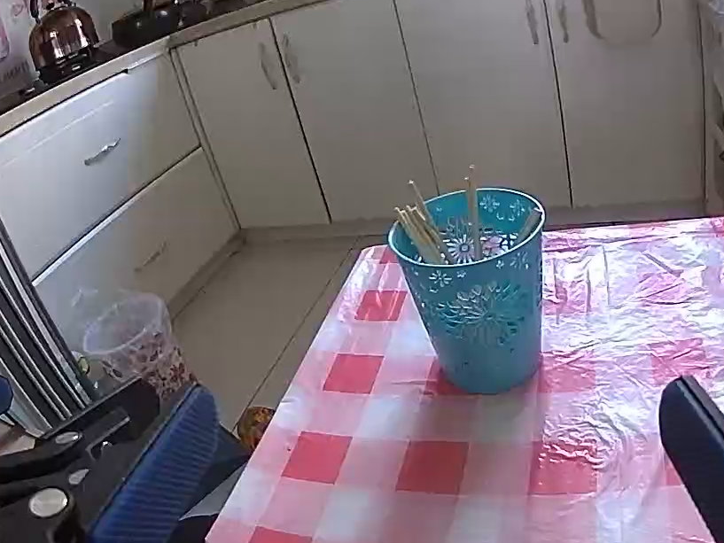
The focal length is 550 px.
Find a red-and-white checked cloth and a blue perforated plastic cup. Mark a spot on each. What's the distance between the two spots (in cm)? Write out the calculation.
Red-and-white checked cloth: at (437, 542), depth ≈ 36.4 cm
Blue perforated plastic cup: at (481, 314), depth ≈ 44.2 cm
Difference across the image ≈ 17.0 cm
Depth difference = 44.2 - 36.4 = 7.8 cm
Total distance = √(difference across the image² + depth difference²) = √(17.0² + 7.8²) = 18.7 cm
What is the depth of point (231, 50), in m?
1.44
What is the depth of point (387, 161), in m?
1.53
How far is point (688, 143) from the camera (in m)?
1.28
